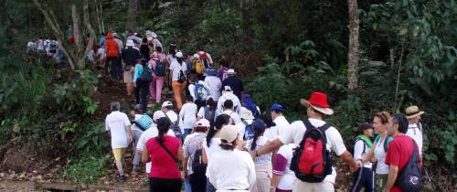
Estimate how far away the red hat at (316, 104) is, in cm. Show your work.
Endpoints: (300, 99), (333, 113)
Real size: about 38.7 cm
Apparent size = sqrt((333 - 300)^2 + (113 - 99)^2) = 36 px
Focal length: about 580 px
Depth = focal length * real size / apparent size = 580 * 38.7 / 36 = 623.5 cm
